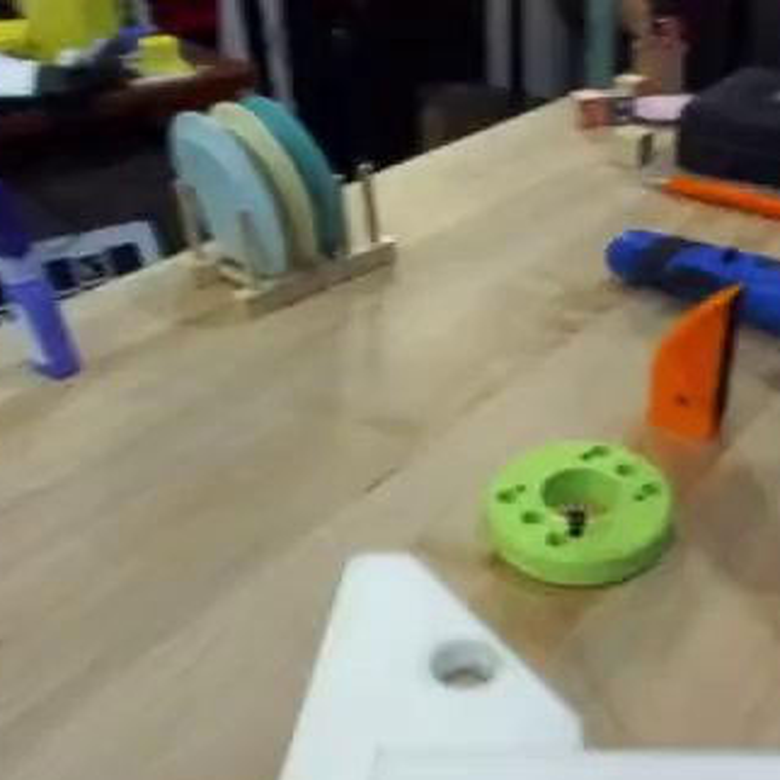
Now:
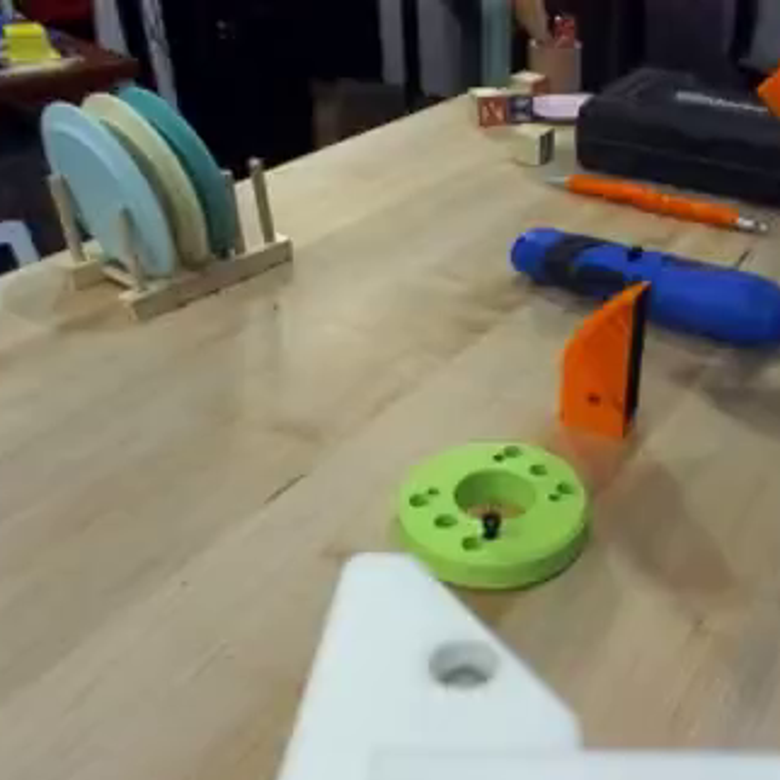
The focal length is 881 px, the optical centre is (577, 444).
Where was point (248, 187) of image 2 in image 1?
[357, 190]
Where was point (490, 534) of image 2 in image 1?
[575, 531]
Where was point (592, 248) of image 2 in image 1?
[686, 249]
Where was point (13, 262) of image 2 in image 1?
[139, 261]
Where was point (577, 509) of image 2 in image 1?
[661, 510]
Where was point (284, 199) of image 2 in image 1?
[390, 202]
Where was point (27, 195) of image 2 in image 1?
[155, 198]
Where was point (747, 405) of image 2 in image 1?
out of view
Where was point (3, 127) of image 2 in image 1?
[136, 134]
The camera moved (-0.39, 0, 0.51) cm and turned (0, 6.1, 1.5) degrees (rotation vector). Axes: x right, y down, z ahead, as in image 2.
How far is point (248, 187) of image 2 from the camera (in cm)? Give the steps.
Match in image 1: (357, 190)
Lens distortion: small
Without the rotation = (357, 190) rotated by (0, -6.1, -1.5) degrees = (247, 189)
Disparity in y = 189 - 187 = 2 px, too small to triangulate
Estimated depth ≈ 75.4 cm
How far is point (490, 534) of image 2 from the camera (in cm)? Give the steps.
Match in image 1: (575, 531)
Lens distortion: small
Without the rotation = (575, 531) rotated by (0, -6.1, -1.5) degrees = (483, 533)
Disparity in x = 483 - 490 = -7 px, too small to triangulate
Estimated depth ≈ 38.7 cm
